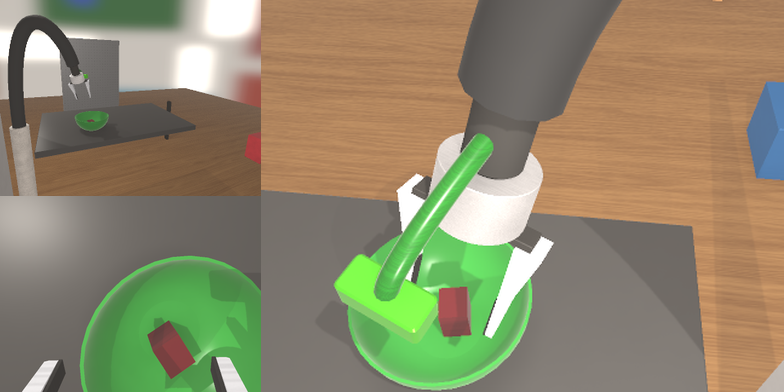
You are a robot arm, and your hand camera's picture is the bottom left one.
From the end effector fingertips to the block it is 129 mm.
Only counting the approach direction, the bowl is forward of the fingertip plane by 150 mm.
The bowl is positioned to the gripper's right.
